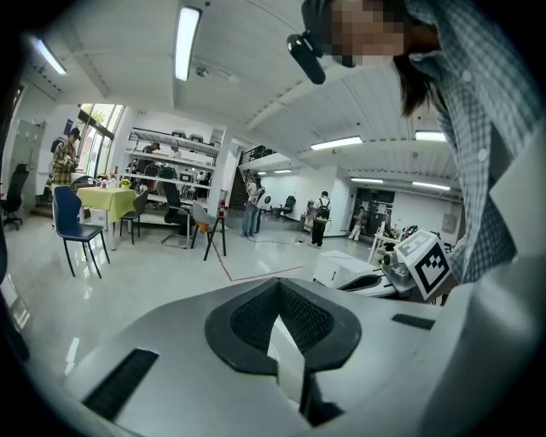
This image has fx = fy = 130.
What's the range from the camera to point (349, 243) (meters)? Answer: 4.54 m
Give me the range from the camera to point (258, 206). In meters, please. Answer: 2.93 m
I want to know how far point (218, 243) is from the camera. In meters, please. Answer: 2.23 m
